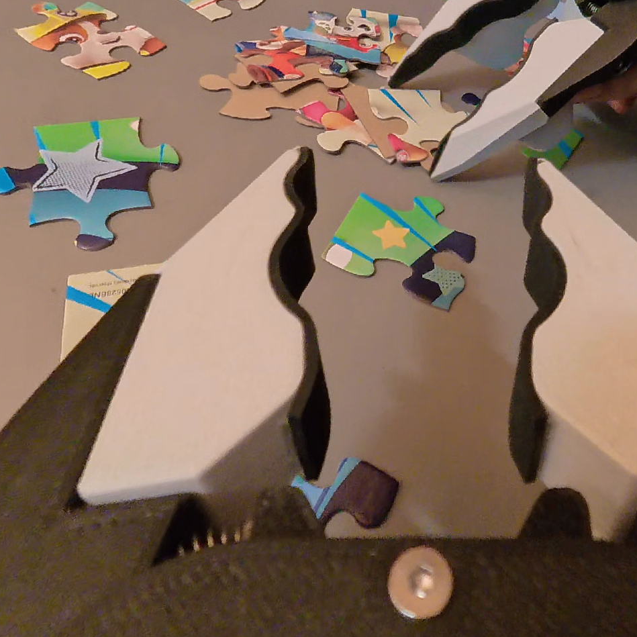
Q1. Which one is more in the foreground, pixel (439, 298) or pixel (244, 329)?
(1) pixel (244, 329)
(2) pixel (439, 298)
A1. 1

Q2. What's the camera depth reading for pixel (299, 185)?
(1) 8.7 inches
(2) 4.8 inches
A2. 2

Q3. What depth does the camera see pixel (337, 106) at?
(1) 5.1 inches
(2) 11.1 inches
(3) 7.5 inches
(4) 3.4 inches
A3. 2

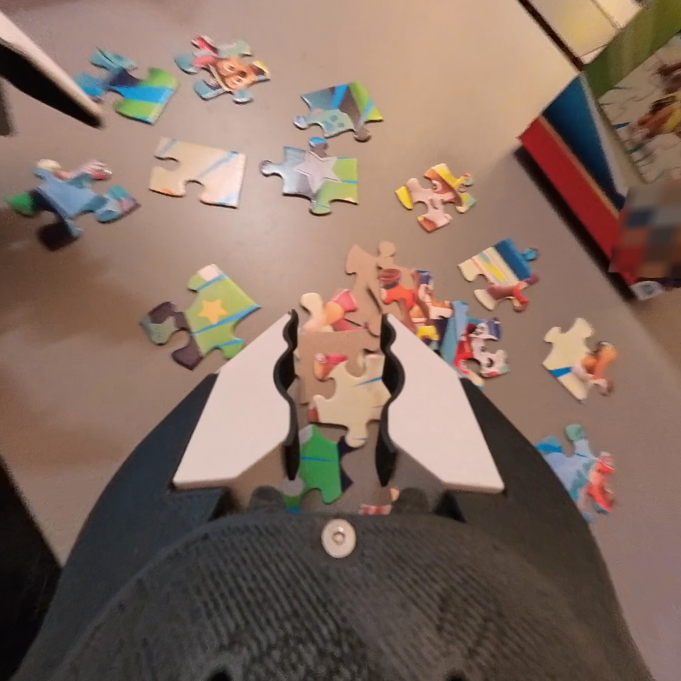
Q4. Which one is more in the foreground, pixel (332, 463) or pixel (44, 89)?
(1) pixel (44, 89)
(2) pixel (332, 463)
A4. 1

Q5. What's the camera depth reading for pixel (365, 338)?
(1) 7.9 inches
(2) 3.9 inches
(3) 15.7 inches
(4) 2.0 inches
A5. 1

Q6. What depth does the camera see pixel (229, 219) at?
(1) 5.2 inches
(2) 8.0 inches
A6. 2

